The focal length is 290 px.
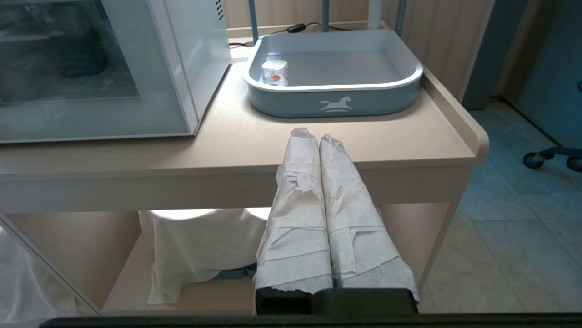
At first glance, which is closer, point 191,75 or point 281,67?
point 191,75

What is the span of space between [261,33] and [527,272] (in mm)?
1447

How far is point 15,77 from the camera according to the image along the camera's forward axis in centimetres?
44.0

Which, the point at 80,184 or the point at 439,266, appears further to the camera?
the point at 439,266

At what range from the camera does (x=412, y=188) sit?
48.4cm

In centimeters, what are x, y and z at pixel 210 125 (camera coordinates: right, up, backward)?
(-14.8, 7.0, -54.0)

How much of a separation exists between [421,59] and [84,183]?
3.443 feet

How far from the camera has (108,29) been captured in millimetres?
395

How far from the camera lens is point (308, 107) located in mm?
532

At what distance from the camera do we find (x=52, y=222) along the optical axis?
654 millimetres

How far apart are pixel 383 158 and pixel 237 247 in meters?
0.47

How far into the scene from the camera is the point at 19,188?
495 millimetres

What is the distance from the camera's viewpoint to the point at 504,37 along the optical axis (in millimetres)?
1893

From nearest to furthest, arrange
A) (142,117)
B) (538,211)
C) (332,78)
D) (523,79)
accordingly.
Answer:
(142,117), (332,78), (538,211), (523,79)

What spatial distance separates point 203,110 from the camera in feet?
1.78

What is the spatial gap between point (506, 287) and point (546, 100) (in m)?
1.40

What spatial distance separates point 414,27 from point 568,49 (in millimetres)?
1493

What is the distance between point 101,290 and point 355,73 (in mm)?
875

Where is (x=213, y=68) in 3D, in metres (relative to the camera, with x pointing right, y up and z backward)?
(-0.163, 0.201, -0.617)

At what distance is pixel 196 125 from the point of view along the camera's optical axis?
51.0 cm

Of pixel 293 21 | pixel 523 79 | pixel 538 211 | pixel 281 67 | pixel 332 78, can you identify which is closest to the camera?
pixel 281 67

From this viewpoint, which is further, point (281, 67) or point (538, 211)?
point (538, 211)

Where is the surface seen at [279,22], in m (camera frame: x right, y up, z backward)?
(-0.041, 0.472, -0.983)
